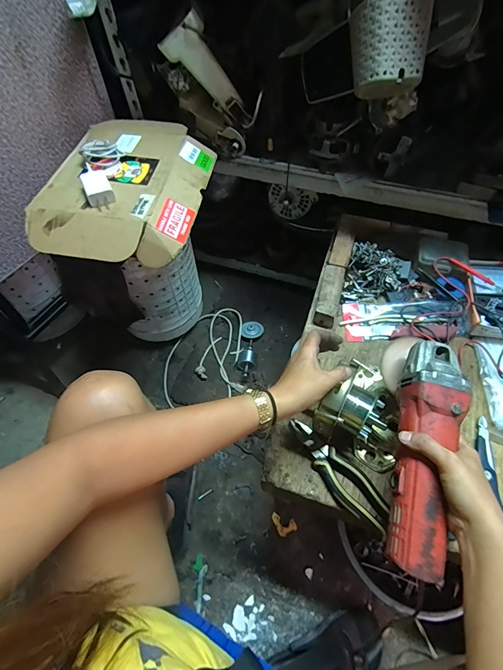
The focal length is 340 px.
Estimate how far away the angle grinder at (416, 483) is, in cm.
39.9
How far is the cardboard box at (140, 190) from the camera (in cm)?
61.8
